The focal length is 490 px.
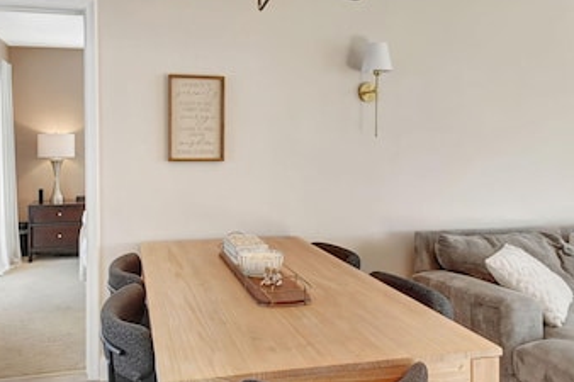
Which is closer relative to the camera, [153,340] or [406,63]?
[153,340]

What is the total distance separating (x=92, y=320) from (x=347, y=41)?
2.22m

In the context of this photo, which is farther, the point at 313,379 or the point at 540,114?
the point at 540,114

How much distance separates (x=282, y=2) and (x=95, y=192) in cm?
156

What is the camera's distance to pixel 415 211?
3341 millimetres

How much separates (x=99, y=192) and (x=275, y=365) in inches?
67.1

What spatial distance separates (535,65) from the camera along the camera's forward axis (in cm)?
353

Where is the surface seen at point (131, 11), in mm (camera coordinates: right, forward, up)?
(-874, 2569, 1009)

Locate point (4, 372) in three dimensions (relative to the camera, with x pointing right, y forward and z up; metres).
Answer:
(-1.64, 2.79, -1.04)

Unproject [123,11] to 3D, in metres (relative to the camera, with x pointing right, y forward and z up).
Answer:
(-0.92, 2.56, 1.01)

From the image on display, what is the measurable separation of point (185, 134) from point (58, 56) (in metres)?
3.80

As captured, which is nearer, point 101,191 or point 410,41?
point 101,191

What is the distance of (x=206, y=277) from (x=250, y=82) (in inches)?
51.1

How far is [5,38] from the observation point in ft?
16.1

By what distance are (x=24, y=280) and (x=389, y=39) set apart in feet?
12.9

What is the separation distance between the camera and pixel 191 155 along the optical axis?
9.11 ft

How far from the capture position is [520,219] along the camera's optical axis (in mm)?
3634

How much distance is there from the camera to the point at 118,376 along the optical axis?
1.68 metres

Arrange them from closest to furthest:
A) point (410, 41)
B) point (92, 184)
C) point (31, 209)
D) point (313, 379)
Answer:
1. point (313, 379)
2. point (92, 184)
3. point (410, 41)
4. point (31, 209)

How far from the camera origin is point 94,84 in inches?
99.6

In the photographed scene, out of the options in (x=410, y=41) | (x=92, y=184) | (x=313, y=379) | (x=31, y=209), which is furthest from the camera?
(x=31, y=209)

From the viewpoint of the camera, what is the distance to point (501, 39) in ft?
11.2

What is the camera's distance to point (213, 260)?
2323 millimetres
